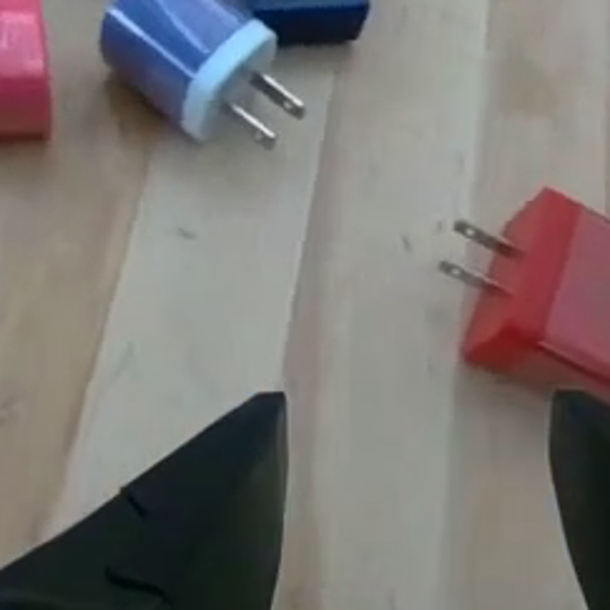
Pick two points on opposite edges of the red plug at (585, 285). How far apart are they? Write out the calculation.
Physical span ≈ 4.6 cm
Edges: (548, 388), (608, 223)
Apparent span = √((608 − 548)² + (388 − 223)²) = 176 px
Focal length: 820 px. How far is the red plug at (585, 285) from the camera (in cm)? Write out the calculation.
Depth = focal length × physical span ÷ apparent span = 820 × 4.6 ÷ 176 = 21.4 cm
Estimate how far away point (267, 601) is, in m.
0.092
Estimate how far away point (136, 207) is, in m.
0.205
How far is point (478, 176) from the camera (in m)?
0.238
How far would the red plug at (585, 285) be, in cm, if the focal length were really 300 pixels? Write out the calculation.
Depth = focal length × physical span ÷ apparent span = 300 × 4.6 ÷ 176 = 7.8 cm
